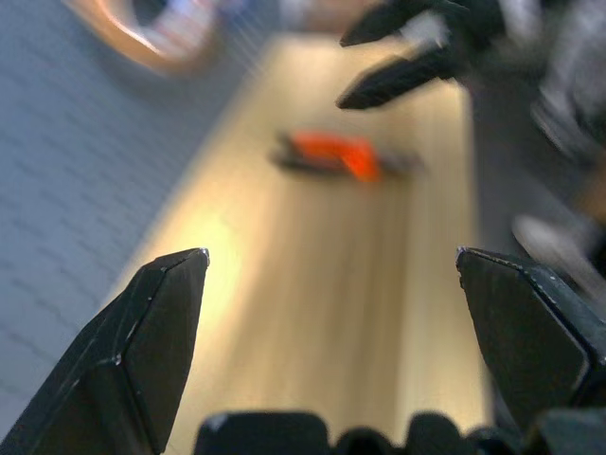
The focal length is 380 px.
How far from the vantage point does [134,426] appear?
6.4 cm

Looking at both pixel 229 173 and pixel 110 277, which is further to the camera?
pixel 229 173

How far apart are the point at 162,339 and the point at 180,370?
0.47 inches

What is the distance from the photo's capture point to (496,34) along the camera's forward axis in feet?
0.70

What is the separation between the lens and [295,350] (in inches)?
10.36

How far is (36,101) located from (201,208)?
158mm

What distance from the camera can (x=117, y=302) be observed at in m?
0.07

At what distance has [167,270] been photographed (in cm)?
8.1

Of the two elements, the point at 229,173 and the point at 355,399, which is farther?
the point at 229,173

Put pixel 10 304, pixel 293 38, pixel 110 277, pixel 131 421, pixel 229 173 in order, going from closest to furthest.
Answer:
pixel 131 421 → pixel 10 304 → pixel 110 277 → pixel 229 173 → pixel 293 38

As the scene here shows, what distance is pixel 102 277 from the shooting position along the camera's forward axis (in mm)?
287

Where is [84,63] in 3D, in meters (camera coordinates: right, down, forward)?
(-0.143, -0.109, 0.242)

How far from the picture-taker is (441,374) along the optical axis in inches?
9.72

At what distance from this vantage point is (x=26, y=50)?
20.4cm

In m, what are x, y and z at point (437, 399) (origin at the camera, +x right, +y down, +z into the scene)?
(0.087, 0.110, 0.238)

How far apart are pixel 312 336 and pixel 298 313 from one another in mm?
21

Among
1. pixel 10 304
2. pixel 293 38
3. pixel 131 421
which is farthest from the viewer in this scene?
pixel 293 38

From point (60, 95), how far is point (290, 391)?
238 millimetres

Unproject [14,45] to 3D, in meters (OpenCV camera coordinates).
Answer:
(-0.155, -0.099, 0.198)

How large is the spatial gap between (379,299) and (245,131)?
245 millimetres

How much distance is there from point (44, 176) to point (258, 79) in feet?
1.08

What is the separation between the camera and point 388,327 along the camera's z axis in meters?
0.27

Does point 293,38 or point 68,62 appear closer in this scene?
point 68,62
